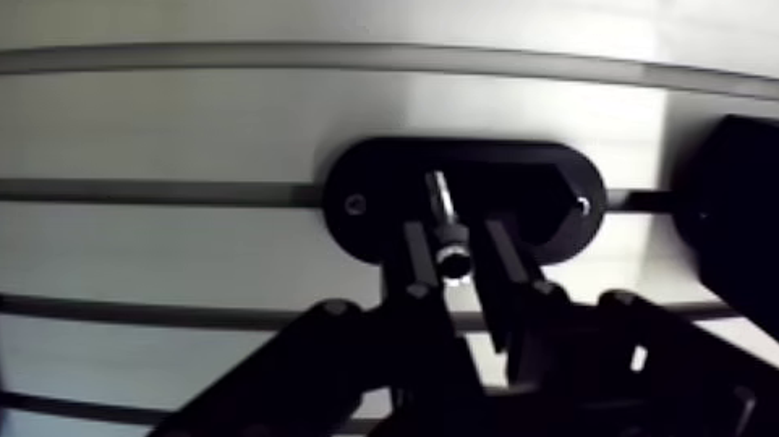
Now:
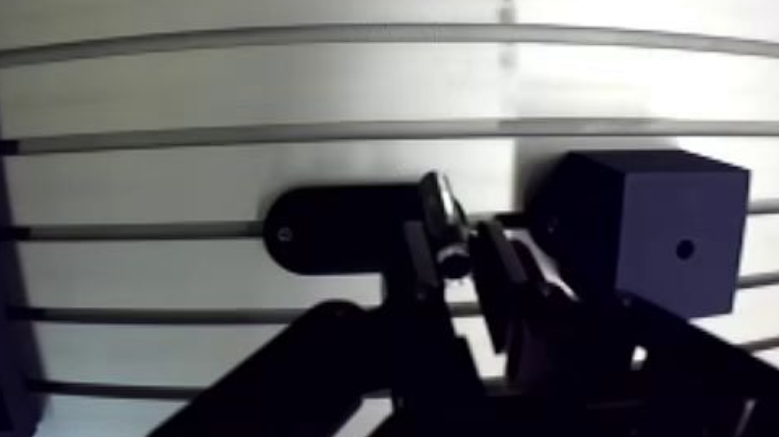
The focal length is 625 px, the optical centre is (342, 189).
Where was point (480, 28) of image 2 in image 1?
out of view
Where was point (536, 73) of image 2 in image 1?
[701, 8]
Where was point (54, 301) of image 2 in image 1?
[15, 286]
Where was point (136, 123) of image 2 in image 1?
[140, 33]
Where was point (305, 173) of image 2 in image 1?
[385, 118]
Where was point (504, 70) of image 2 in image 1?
out of view
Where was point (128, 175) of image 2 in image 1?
[123, 109]
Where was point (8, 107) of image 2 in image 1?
out of view
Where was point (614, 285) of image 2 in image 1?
out of view
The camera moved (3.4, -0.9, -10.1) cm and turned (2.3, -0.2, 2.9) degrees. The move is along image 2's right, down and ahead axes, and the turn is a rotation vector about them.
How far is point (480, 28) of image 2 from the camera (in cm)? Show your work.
In image 1: out of view, so can't triangulate
Estimated depth ≈ 31.2 cm
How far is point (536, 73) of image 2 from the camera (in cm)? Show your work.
In image 1: (701, 8)
Lens distortion: too large to triangulate
Estimated depth ≈ 31.1 cm
